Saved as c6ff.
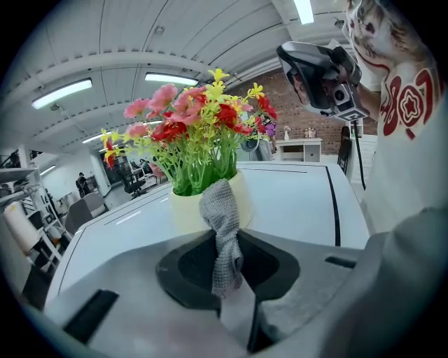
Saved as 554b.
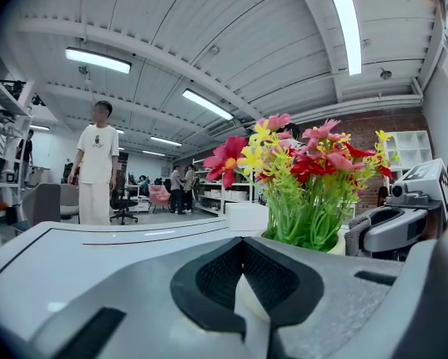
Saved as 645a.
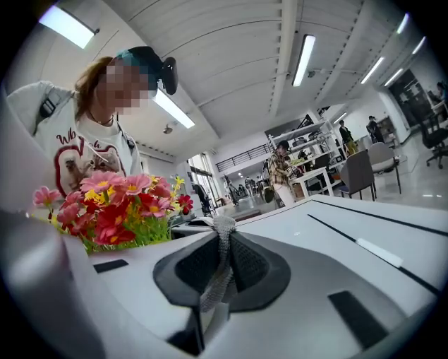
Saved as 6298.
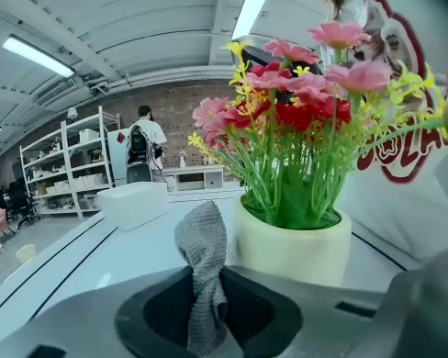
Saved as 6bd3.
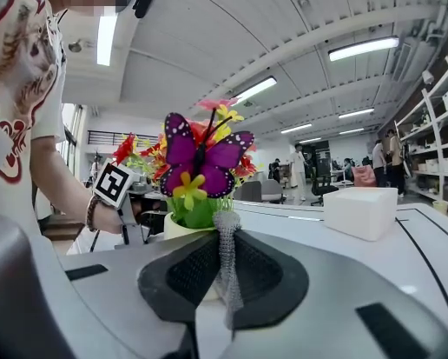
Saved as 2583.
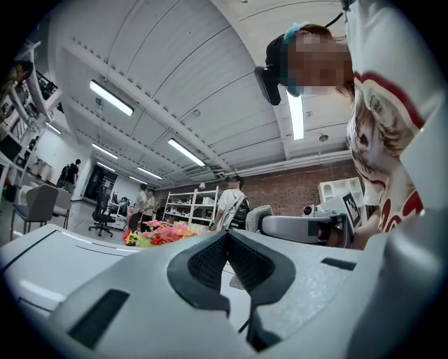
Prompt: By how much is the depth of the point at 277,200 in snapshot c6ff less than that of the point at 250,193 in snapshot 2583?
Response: 3069 mm

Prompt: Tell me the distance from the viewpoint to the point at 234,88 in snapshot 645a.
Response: 1876 mm

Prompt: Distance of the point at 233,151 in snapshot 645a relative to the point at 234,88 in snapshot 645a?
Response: 3585 mm

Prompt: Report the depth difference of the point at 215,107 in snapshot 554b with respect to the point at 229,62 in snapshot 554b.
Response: 821 mm

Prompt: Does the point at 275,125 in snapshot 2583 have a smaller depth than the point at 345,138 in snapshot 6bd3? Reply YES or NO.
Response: YES

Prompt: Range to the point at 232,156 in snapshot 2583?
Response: 3271 mm

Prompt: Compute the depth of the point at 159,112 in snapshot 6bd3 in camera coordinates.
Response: 3422 mm

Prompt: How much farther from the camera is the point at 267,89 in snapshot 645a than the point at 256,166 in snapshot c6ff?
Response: 1613 mm

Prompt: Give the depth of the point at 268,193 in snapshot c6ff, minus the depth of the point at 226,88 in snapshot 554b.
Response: -2034 mm

